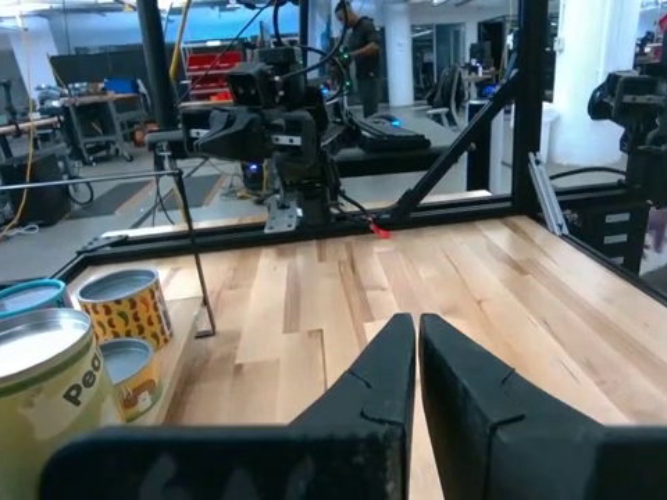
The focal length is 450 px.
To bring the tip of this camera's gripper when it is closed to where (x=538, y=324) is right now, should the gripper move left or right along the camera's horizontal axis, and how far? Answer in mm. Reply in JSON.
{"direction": "right", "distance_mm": 190}

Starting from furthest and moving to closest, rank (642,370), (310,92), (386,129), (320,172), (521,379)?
(386,129) > (320,172) > (310,92) > (642,370) > (521,379)

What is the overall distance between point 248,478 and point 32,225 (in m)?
4.708

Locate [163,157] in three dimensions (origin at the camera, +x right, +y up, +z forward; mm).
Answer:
(-413, 226, 1141)

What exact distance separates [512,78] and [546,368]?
0.484 m

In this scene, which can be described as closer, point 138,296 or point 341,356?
point 138,296

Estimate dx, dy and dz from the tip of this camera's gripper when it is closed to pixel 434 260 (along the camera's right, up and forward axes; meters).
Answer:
(0.121, 0.005, 0.513)

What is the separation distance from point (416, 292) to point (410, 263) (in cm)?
8.7

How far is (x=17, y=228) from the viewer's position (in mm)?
3999

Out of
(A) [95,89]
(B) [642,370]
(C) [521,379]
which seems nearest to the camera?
(C) [521,379]

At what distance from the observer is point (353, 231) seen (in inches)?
29.33

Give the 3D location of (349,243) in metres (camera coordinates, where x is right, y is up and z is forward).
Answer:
(0.026, 0.010, 0.712)

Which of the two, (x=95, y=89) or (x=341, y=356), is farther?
(x=95, y=89)

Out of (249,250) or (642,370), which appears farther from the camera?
(249,250)

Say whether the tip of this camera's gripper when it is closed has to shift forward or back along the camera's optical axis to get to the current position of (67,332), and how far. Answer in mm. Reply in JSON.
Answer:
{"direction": "forward", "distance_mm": 139}

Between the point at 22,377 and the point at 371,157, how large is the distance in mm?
941

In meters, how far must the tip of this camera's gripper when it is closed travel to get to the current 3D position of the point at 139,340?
0.287

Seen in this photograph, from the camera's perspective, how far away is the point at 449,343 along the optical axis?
8.4 cm

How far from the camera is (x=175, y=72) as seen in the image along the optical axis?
3.668 ft

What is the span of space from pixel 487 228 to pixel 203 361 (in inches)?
18.76

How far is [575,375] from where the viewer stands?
0.366 meters

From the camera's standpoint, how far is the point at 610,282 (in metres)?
0.507

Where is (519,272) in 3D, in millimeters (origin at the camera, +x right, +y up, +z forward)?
(237, -29, 556)

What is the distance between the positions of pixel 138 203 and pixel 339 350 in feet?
14.450

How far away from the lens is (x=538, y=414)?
0.190ft

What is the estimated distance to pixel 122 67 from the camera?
5175mm

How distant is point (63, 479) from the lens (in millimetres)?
38
